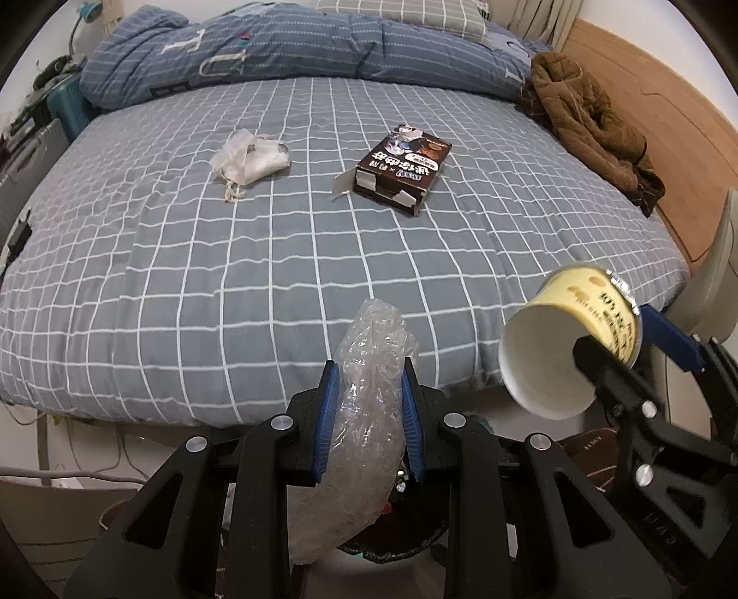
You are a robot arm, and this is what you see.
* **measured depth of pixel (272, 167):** 32.8 cm
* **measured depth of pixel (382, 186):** 32.1 cm
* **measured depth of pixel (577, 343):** 9.9 cm
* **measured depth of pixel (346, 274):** 27.5 cm
